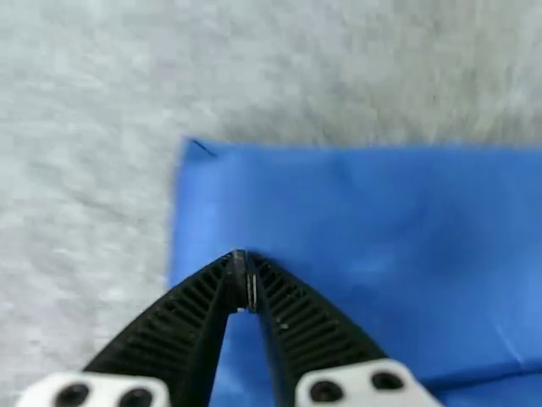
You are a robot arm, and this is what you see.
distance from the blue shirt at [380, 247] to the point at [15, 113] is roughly 15 centimeters
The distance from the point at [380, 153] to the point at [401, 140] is 1 centimeter.
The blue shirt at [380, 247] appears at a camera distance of 15 centimeters.
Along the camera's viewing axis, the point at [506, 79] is 15 centimeters out.
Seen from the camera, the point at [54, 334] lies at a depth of 16 centimeters.
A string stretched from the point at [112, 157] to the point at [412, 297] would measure 13 centimeters.
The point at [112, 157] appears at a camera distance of 15 centimeters.
